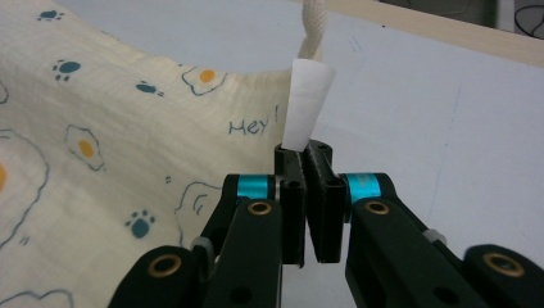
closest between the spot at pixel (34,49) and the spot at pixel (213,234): the spot at pixel (213,234)
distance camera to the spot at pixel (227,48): 9.2 inches
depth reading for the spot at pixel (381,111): 7.4 inches
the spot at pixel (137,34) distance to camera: 9.8 inches
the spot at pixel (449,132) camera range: 7.0 inches
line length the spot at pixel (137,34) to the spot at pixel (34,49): 3.8 inches
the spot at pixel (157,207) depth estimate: 5.6 inches
